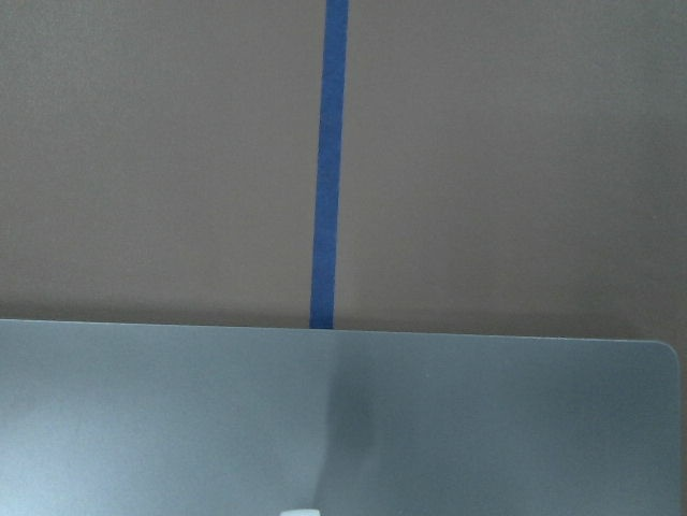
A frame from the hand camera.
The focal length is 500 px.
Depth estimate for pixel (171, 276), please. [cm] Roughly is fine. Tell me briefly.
It's 21 cm away.
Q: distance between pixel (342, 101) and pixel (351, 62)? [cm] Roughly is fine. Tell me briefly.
About 2 cm, straight-line.
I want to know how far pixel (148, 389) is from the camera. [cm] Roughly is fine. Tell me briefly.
I'd estimate 20 cm.
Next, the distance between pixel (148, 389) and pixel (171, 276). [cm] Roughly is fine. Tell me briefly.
About 5 cm apart.
